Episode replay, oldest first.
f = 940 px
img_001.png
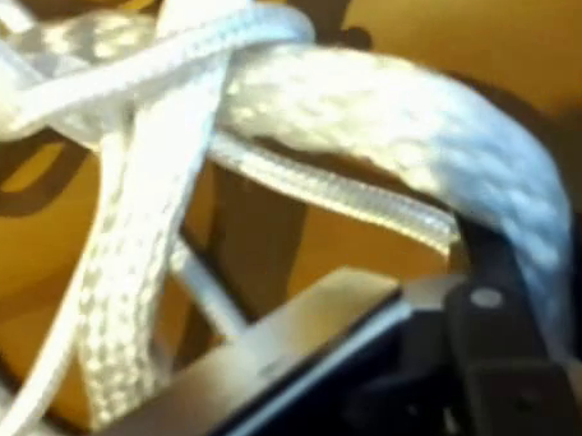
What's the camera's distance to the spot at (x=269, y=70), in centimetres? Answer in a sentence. The spot at (x=269, y=70) appears at a camera distance of 16.1 centimetres.
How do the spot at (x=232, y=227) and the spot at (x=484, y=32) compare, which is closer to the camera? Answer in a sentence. For the spot at (x=232, y=227) versus the spot at (x=484, y=32), closer to the camera is the spot at (x=484, y=32).
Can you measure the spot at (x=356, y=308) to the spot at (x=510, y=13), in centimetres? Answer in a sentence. The actual distance between the spot at (x=356, y=308) and the spot at (x=510, y=13) is close to 10.0 centimetres.
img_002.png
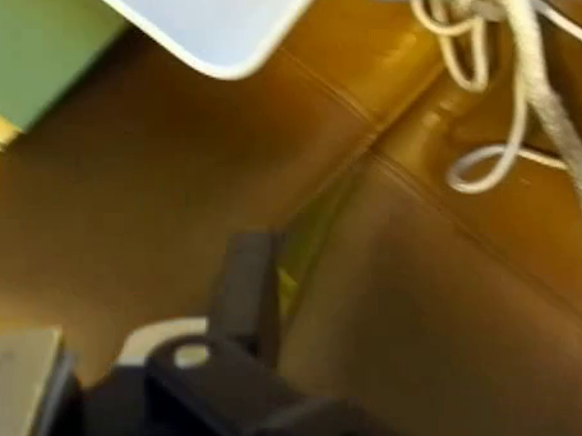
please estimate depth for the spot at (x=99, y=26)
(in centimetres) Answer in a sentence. Measured from the camera, the spot at (x=99, y=26) is 49.6 centimetres away.
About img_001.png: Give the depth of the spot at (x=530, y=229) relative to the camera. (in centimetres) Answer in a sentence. Seen from the camera, the spot at (x=530, y=229) lies at a depth of 14.5 centimetres.
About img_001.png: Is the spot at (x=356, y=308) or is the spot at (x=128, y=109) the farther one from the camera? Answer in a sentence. Of the spot at (x=356, y=308) and the spot at (x=128, y=109), the one with the larger depth is the spot at (x=128, y=109).
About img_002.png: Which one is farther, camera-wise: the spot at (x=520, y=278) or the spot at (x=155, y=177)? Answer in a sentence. Between the spot at (x=520, y=278) and the spot at (x=155, y=177), the more distant from the lens is the spot at (x=520, y=278).
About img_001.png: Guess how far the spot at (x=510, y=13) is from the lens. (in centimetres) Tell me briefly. The spot at (x=510, y=13) is at a depth of 19.6 centimetres.
